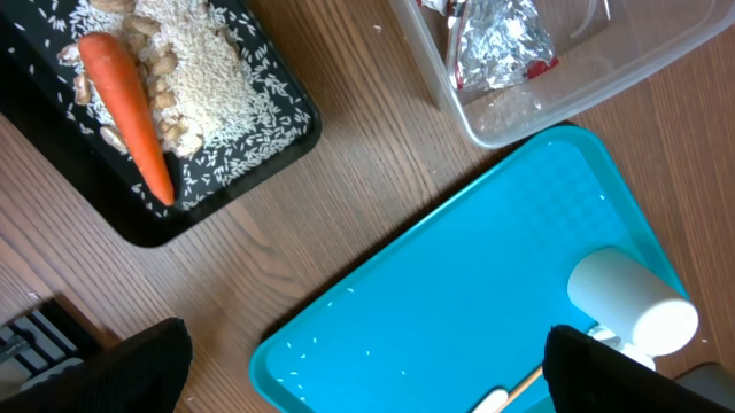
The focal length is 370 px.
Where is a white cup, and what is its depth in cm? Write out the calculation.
Pixel: (616, 290)
Opposite edges: (612, 331), (653, 274)
Size in pixels = √((653 − 612)² + (331 − 274)²) = 70 px
Physical size ≈ 6.4 cm
Depth = focal length × physical size / size in pixels = 370 × 6.4 / 70 = 33.8 cm
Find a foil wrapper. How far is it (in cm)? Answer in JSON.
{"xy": [501, 46], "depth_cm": 28.4}
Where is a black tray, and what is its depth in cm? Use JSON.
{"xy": [98, 170], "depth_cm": 30.3}
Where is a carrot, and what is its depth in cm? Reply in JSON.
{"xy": [106, 57], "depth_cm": 25.2}
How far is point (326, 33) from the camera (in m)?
0.298
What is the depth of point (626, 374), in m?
0.068
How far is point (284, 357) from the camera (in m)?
0.389
